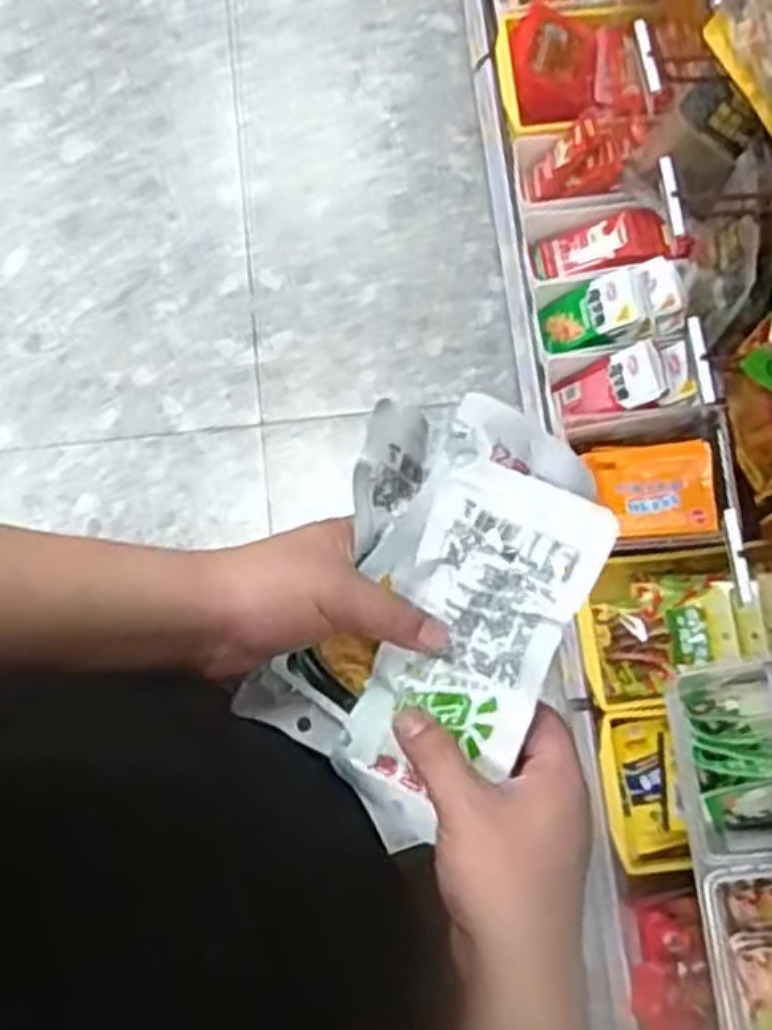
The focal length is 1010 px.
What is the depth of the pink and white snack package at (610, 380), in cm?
124.2
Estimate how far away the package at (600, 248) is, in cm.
129.1
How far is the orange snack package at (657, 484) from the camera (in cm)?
119.3
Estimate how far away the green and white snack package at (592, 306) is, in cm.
125.3
